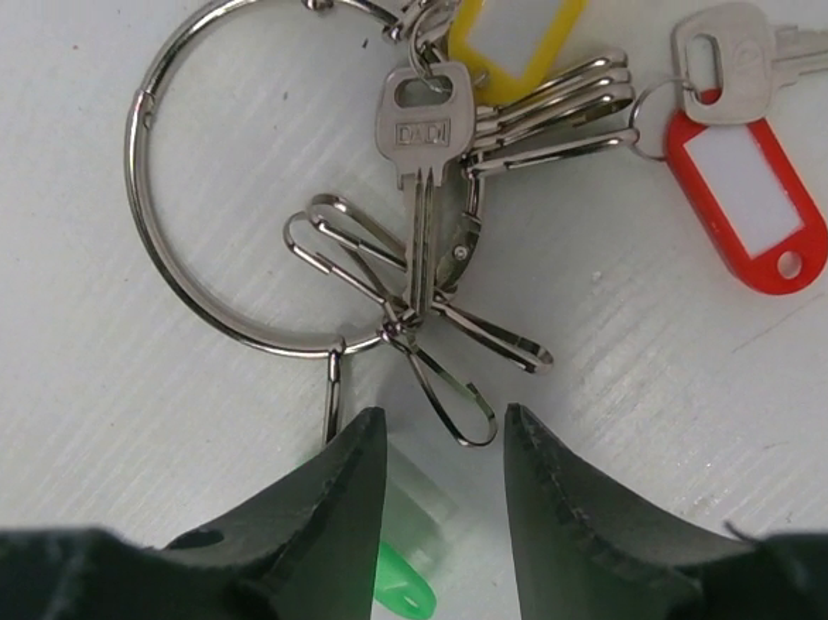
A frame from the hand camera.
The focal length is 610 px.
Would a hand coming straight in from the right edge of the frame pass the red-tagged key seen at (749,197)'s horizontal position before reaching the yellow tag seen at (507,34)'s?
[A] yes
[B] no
A
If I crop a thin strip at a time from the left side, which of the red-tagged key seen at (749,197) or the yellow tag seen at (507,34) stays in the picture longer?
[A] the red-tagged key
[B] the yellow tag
A
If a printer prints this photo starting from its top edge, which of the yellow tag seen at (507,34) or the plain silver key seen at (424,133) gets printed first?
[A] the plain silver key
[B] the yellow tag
B
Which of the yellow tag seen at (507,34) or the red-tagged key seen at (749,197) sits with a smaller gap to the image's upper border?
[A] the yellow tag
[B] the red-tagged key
A
